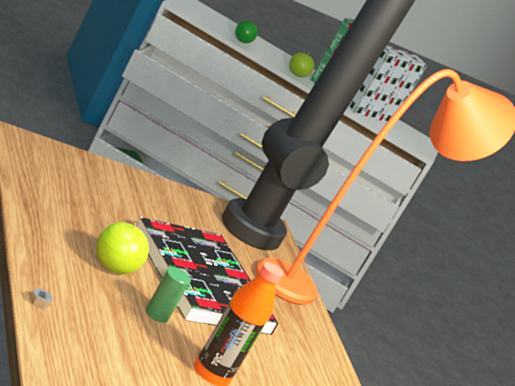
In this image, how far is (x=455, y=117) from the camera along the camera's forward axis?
2126 mm

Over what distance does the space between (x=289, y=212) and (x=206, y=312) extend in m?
1.982

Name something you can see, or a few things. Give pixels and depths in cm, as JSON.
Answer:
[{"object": "nut", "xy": [41, 298], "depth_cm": 176.9}, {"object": "book", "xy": [202, 266], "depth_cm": 205.7}]

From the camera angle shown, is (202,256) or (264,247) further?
(264,247)

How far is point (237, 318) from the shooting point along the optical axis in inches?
70.22

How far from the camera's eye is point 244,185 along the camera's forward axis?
392.9cm

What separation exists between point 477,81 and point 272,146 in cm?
529.1

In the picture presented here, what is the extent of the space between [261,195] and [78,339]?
1.943 feet

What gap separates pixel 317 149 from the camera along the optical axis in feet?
7.240

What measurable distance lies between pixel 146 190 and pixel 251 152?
59.35 inches

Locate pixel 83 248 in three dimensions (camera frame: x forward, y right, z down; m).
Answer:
(1.973, -0.260, 0.083)

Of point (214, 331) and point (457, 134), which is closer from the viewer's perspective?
point (214, 331)

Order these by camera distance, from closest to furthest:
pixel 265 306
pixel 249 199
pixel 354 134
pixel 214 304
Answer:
pixel 265 306
pixel 214 304
pixel 249 199
pixel 354 134

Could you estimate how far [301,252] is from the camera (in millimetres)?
2171

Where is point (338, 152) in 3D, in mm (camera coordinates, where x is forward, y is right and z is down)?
(3759, 230, -116)

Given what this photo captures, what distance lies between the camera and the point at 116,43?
416.1 cm

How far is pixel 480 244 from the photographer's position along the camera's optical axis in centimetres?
508.0

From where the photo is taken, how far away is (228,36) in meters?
3.862
